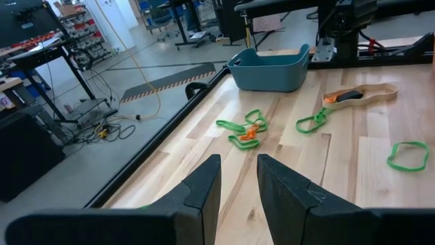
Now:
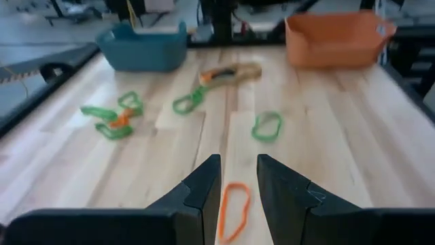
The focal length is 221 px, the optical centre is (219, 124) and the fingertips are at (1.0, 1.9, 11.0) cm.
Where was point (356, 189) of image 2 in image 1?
out of view
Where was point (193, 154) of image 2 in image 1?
[320, 174]
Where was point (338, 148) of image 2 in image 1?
out of view
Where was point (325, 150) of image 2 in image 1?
out of view
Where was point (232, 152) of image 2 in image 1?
[363, 179]
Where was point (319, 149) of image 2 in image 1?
out of view
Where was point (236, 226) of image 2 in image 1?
out of view
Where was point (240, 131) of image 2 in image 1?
[371, 158]
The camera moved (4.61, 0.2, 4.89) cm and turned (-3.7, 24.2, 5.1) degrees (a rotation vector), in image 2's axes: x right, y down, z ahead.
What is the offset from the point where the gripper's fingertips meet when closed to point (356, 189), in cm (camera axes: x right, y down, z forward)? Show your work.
Match in image 1: out of view, so can't triangulate
Depth ≈ 27.0 cm
Right of the camera ≈ 16.9 cm
Down from the camera ≈ 8.0 cm
From the fingertips = (right, down, depth) − fingertips = (16.9, 8.0, 27.0) − (1.0, 1.9, 11.0) = (15.9, 6.1, 16.0) cm
Between the fingers? no
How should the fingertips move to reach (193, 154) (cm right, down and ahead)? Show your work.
Match in image 1: (320, 174)
Lens distortion: small
With the camera's turn undone = (320, 174) rotated by (3.7, -24.2, -5.1) degrees = (223, 151)
Disparity in x = 223 − 193 = 30 px
Pixels from centre = 223 − 219 = 4 px
Depth = (focal length × move right − pixels from centre × move ahead) / disparity = (221 × 4.61 − 4 × 4.89) / 30 = (1018.81 − 19.56) / 30 = 999.25 / 30 = 33.3 cm
Right of the camera = (x − centre x) × depth / focal length = (193 − 219) × 33.3 / 221 = -3.9 cm
Down from the camera = (y − centre y) × depth / focal length = (154 − 124) × 33.3 / 221 = 4.5 cm
From the fingertips = (right, down, depth) − fingertips = (-3.9, 4.5, 33.3) − (1.0, 1.9, 11.0) = (-4.9, 2.6, 22.3) cm
Between the fingers? no
